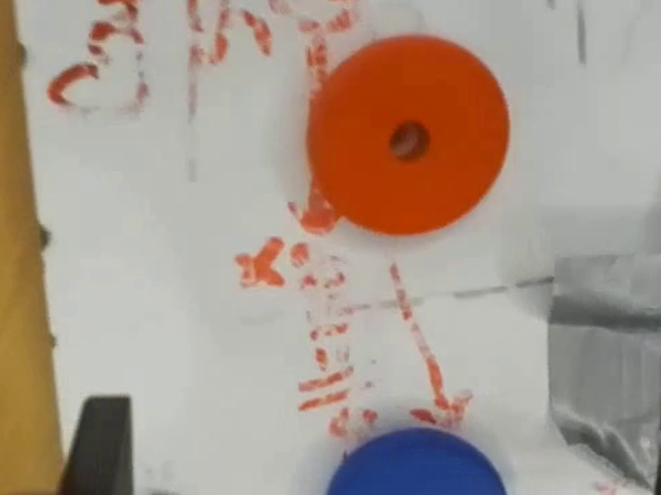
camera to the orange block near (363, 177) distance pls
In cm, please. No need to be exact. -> 18
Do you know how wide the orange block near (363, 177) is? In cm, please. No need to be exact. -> 4
